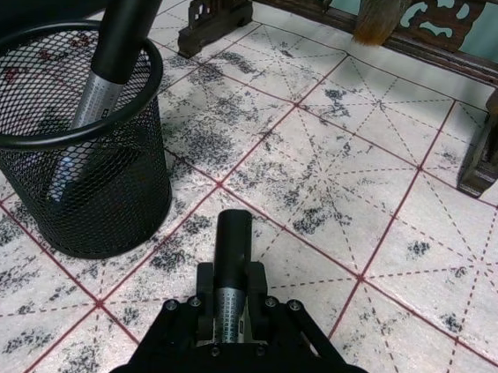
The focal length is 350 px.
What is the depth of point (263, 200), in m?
0.223
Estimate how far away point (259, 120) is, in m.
0.271
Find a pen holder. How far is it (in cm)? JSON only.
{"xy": [116, 212], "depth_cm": 17.4}
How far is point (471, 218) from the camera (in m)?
0.215
